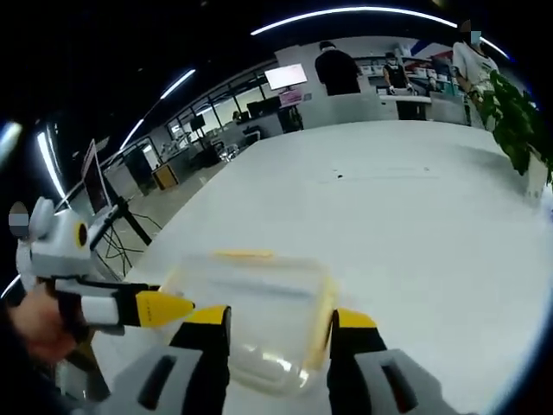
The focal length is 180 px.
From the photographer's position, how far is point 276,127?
3.77m

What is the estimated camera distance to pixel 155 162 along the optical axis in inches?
194.33

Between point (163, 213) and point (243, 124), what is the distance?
2698 millimetres

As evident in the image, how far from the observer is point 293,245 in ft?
0.87

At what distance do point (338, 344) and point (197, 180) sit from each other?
4.38m

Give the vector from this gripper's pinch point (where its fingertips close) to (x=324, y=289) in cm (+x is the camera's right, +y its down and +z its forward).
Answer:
(3.6, 1.3, 4.4)

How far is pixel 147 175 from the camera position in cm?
494.4

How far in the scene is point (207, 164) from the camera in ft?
15.24

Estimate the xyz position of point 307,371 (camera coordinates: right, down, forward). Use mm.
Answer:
(25, 124, 112)

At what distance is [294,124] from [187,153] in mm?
3024

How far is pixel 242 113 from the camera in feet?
14.14

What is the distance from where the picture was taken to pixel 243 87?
4.36 m

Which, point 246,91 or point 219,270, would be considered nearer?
point 219,270

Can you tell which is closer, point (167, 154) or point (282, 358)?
point (282, 358)

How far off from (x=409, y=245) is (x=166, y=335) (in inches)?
14.21

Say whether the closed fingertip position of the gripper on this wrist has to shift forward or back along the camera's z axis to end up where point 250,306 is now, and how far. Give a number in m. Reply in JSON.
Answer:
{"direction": "forward", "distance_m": 0.055}

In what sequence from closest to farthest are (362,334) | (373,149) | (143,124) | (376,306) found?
(362,334) → (376,306) → (373,149) → (143,124)

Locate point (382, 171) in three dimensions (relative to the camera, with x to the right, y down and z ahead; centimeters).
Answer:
(22.9, -11.0, 33.9)

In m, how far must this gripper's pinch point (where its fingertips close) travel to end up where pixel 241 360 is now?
0.09

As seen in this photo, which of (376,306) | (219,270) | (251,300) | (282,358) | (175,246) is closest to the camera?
(282,358)

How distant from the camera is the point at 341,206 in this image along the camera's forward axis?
0.971 ft

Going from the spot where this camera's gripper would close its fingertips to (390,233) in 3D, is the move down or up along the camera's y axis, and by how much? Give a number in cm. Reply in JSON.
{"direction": "up", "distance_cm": 4.0}

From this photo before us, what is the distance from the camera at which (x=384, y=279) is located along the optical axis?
0.17 metres

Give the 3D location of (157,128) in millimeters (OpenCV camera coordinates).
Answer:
(-4082, -3200, 4628)

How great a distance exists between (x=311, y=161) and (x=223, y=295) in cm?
42.4

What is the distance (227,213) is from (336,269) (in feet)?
0.93

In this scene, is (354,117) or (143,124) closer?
(354,117)
